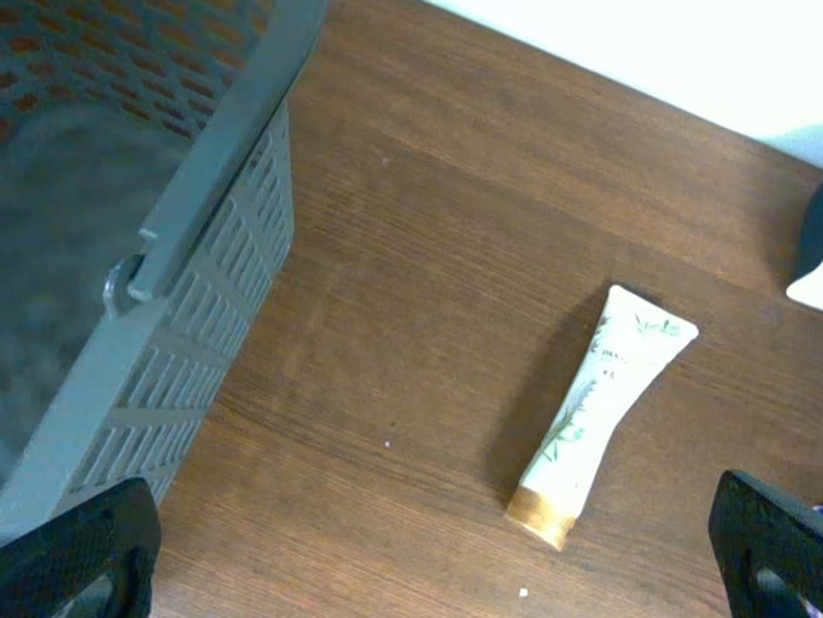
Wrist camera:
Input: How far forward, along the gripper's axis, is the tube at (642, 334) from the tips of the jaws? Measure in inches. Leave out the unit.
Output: 13.0
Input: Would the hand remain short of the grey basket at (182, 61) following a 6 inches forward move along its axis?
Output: Yes.
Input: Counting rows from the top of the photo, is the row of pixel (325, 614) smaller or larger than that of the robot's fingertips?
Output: Larger.
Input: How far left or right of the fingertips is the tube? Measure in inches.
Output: 6.5 to the right
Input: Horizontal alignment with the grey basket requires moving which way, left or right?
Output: left
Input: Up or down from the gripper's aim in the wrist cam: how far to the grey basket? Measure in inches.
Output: 2.2 up
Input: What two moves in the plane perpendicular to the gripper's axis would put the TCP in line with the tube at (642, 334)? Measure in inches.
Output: 6.5 to the right; 5.8 down
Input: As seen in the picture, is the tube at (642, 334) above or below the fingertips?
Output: Above.
